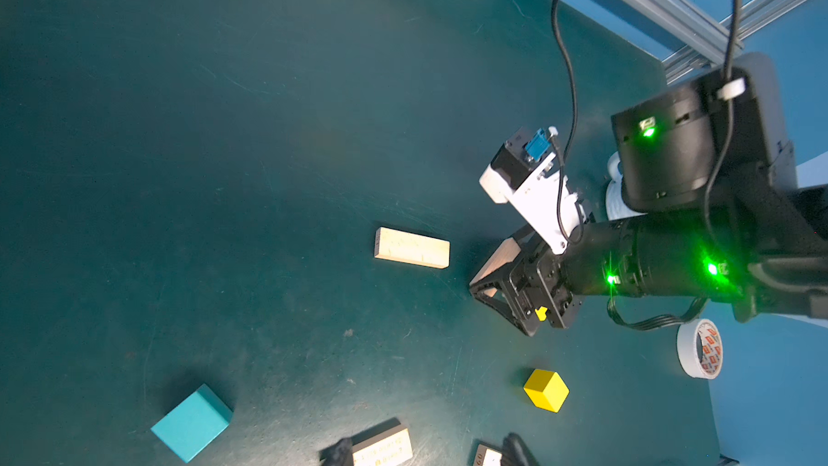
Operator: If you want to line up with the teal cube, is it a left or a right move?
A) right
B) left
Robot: B
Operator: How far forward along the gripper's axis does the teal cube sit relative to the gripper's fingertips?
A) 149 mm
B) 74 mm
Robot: B
